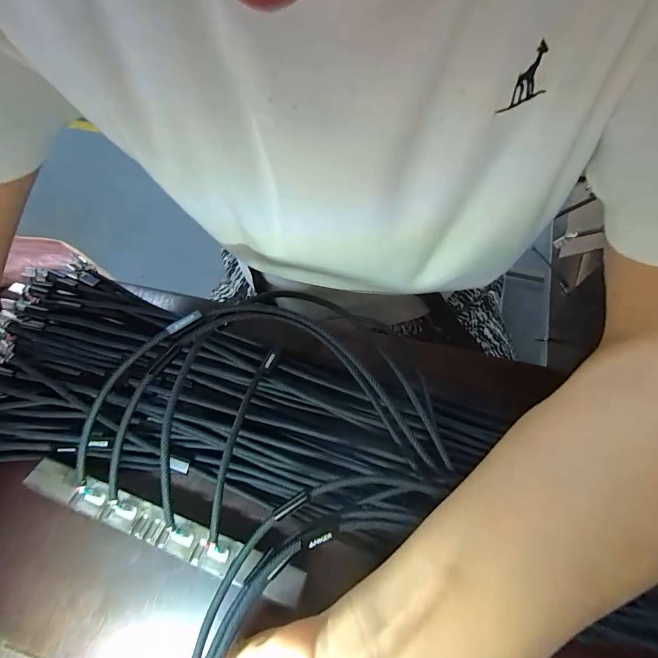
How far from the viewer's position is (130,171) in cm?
55.7

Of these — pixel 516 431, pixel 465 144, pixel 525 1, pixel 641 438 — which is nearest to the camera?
pixel 525 1

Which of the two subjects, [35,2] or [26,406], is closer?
[35,2]

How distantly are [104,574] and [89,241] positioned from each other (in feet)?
1.52

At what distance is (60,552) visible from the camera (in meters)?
0.22

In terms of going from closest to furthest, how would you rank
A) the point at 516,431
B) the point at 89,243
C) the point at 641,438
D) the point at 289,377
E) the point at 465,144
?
1. the point at 641,438
2. the point at 465,144
3. the point at 516,431
4. the point at 289,377
5. the point at 89,243

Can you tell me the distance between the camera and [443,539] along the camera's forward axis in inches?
6.21

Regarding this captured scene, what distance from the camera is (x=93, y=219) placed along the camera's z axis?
0.52m

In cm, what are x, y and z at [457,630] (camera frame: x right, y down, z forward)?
(4.7, 11.0, 13.4)

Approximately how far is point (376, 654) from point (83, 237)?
582 mm

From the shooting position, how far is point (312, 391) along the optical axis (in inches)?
9.18

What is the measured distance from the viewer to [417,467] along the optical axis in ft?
0.66

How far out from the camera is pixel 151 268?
2.053 ft

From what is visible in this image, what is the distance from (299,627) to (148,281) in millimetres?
599

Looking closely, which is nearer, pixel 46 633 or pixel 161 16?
pixel 161 16

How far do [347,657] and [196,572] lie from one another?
4.38 inches

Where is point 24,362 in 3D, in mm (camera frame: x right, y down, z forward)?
(-212, 23, 252)

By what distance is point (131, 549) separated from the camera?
21.8cm

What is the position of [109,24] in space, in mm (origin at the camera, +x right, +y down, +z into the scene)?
(-92, -128, 148)

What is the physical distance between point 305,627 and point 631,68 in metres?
0.26

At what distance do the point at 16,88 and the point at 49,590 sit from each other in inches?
10.71

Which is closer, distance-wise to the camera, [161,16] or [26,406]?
[161,16]

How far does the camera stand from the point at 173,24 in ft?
0.49
